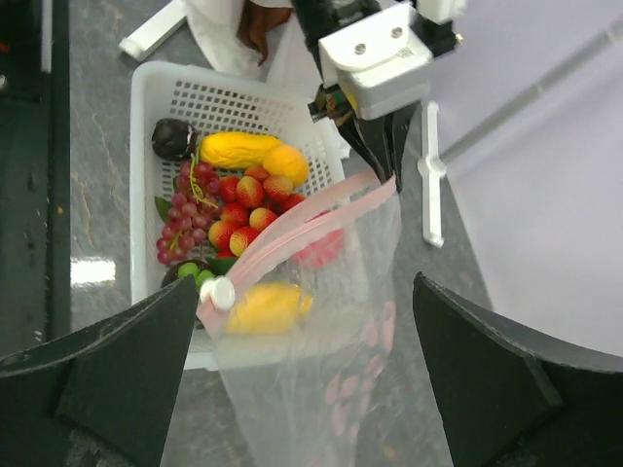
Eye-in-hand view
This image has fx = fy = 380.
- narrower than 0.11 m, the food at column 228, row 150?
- yep
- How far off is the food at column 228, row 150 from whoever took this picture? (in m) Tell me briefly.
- The camera is 0.511 m from the food at column 228, row 150.
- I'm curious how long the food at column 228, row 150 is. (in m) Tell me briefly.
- About 0.096 m, I think.
